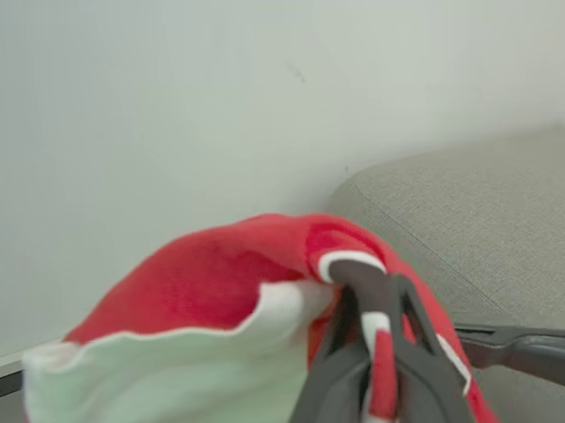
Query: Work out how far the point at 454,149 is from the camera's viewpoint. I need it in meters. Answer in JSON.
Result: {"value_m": 0.700}
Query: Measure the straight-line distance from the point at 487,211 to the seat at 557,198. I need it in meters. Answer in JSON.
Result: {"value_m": 0.115}
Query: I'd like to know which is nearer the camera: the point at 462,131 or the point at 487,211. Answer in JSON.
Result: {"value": "point at 487,211"}
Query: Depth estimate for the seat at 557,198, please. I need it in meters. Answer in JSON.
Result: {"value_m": 0.555}
